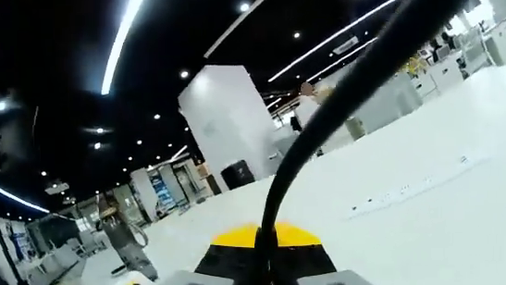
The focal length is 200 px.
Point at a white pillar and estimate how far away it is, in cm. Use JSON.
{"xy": [223, 109], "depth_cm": 289.5}
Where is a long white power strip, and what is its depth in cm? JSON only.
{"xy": [361, 209], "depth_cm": 30.4}
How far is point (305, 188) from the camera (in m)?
0.605
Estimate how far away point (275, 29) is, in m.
3.432
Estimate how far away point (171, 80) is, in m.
3.275
